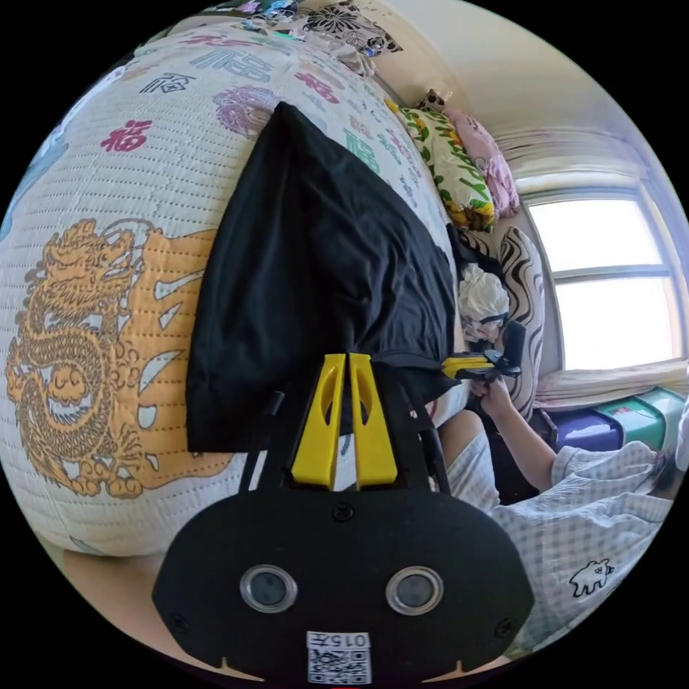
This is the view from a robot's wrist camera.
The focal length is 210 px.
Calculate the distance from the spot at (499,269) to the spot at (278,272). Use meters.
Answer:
Straight line: 1.018 m.
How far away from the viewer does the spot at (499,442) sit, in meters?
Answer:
About 0.599 m.
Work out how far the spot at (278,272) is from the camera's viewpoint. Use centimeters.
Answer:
The camera is 14.9 cm from the spot at (278,272).
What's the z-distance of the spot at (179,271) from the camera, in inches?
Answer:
The spot at (179,271) sits about 4.0 in away.
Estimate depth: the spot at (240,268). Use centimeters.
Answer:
It's 12.9 cm away.
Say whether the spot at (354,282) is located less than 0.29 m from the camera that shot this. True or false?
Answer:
True.
